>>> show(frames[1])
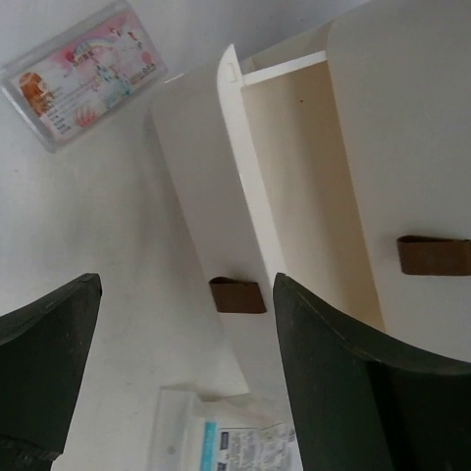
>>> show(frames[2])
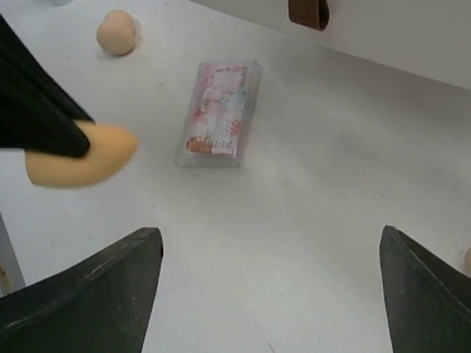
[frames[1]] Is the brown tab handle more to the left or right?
Right.
